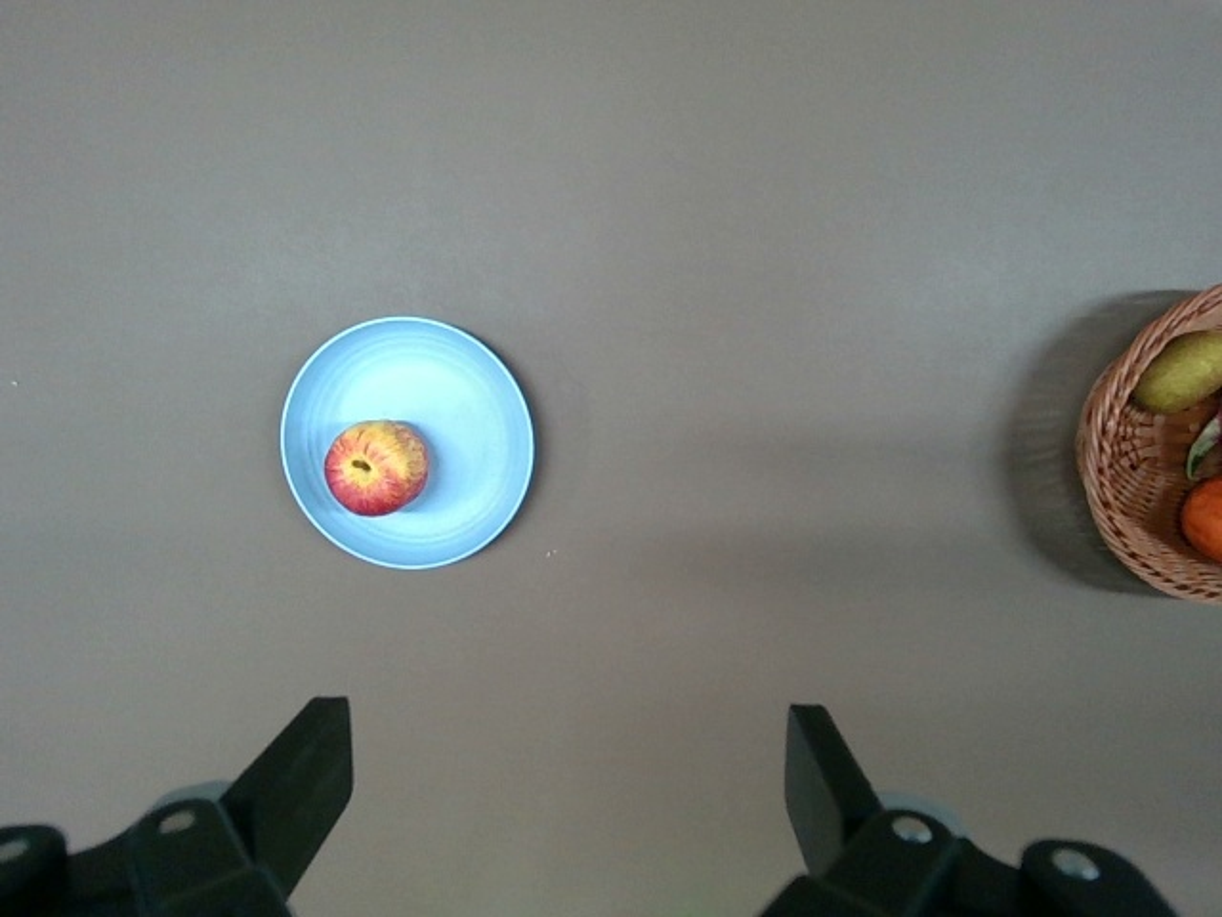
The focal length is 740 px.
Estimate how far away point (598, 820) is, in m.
0.65
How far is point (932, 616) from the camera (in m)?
0.63
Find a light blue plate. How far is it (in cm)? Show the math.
Location: (417, 371)
Endpoints: (281, 443), (533, 443)
Span in the image = 533 - 281 = 252 px
Actual span: about 19.8 cm
Distance = focal length * actual span / span in the image = 740 * 19.8 / 252 = 58.1 cm
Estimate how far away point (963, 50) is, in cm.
55.7
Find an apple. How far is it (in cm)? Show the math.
Location: (375, 467)
Endpoints: (325, 468), (428, 468)
Span in the image = 428 - 325 = 103 px
Actual span: about 7.4 cm
Distance = focal length * actual span / span in the image = 740 * 7.4 / 103 = 53.2 cm
